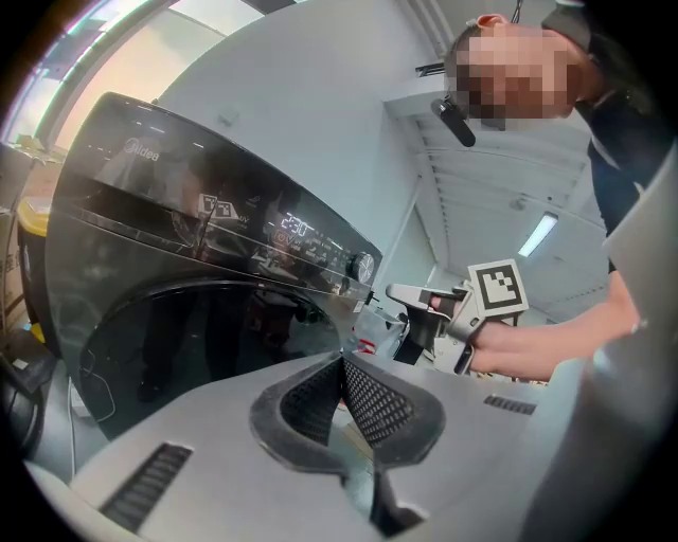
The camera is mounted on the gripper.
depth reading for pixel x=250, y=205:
0.16 m
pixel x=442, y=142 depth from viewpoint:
1.41 m
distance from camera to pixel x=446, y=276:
4.76 m
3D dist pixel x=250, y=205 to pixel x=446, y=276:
5.97 m
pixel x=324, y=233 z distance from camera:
0.25 m
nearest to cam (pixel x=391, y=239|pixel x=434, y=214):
Pixel x=391, y=239
